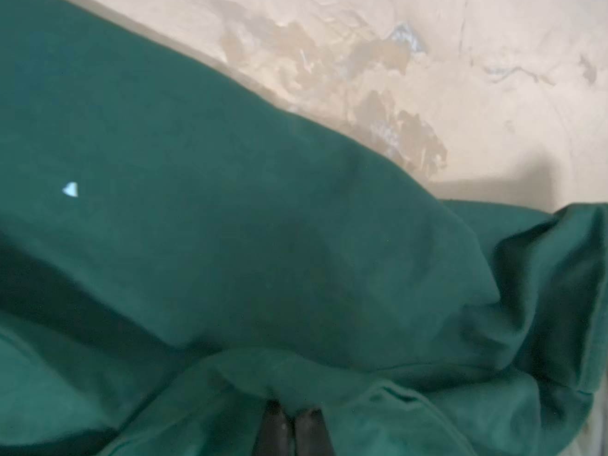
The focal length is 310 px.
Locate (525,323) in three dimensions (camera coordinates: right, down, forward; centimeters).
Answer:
(10.9, 4.4, 16.0)

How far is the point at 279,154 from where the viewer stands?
0.407ft

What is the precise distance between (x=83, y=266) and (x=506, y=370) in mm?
193

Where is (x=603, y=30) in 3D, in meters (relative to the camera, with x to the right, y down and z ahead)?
(0.216, -0.134, 0.237)

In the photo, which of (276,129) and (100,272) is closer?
(100,272)

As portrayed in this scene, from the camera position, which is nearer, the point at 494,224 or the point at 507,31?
the point at 494,224

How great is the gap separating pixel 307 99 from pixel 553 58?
0.184m

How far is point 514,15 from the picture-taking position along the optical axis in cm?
19.8

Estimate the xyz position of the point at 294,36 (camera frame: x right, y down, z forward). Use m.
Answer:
(-0.004, -0.080, 0.139)

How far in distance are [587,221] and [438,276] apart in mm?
93

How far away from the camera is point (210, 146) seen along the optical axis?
0.377 ft

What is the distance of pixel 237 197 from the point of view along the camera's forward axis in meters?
0.119

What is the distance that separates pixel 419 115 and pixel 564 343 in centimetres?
13.1

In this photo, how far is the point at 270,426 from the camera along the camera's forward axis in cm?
7.5

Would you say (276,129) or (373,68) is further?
(373,68)

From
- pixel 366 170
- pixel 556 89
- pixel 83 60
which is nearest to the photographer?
pixel 83 60

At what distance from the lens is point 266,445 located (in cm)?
7.0

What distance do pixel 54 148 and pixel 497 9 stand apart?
0.238 metres

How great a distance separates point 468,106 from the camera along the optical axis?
18.2 cm

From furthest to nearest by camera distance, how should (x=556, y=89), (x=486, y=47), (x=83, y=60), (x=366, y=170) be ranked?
(x=556, y=89) → (x=486, y=47) → (x=366, y=170) → (x=83, y=60)

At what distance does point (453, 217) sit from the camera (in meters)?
0.143

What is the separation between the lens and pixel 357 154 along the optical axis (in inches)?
5.28

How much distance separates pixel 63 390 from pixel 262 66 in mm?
134
